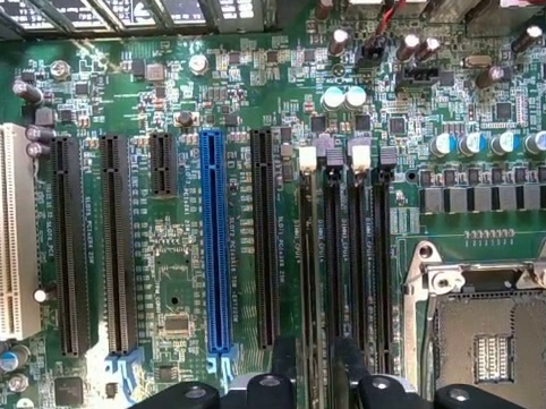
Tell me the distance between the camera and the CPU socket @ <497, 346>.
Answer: That's 18.7 cm.
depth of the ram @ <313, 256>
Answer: Depth: 18.9 cm.
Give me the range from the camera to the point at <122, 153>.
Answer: 19.0 cm or so.
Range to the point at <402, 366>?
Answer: It's roughly 18.7 cm from the lens.
